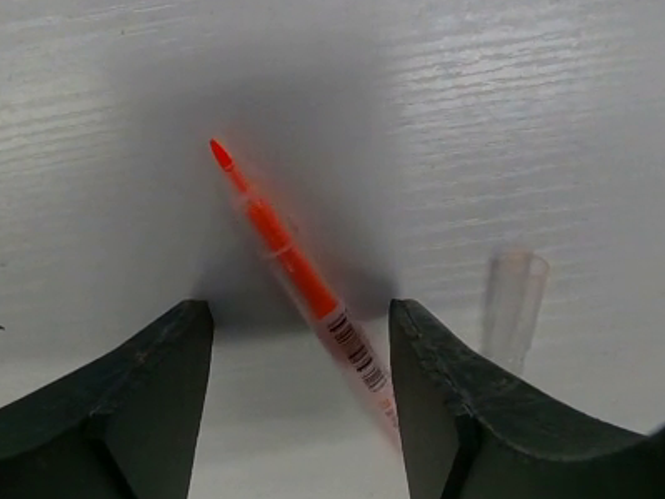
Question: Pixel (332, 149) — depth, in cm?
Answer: Roughly 13.1 centimeters from the viewpoint.

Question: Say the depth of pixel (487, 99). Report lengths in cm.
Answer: I'd estimate 12.9 centimeters.

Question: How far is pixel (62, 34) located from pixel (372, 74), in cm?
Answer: Around 5.7 centimeters.

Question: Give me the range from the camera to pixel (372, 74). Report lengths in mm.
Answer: 124 millimeters or so.

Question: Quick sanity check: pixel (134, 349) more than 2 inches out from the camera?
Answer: yes

